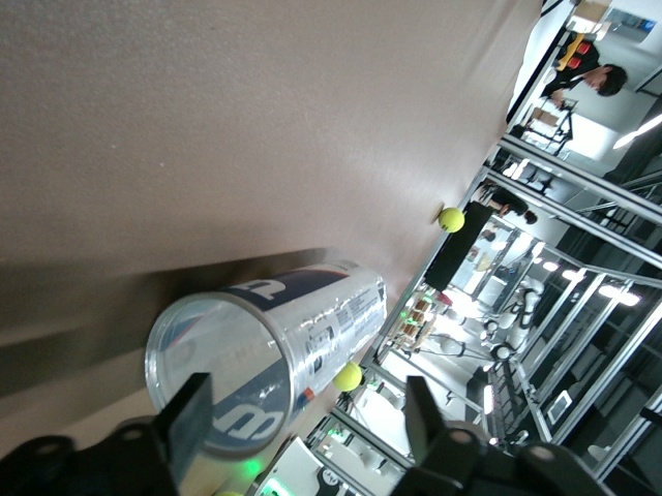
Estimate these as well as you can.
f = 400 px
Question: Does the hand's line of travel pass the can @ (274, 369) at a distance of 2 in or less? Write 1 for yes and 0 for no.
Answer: 1

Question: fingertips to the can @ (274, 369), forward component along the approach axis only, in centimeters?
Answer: 2.6 cm

